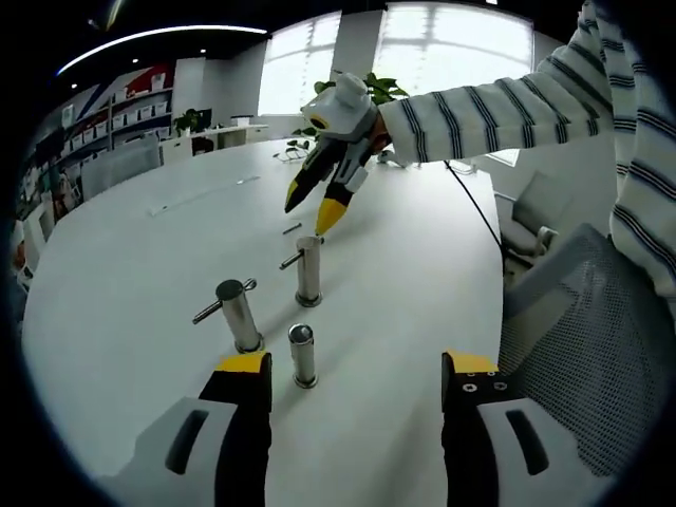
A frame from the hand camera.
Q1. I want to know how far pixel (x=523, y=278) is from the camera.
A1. Somewhere near 245 millimetres.

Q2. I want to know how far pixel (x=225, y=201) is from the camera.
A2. Somewhere near 378 millimetres.

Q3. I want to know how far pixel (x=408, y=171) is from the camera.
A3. Somewhere near 785 millimetres.

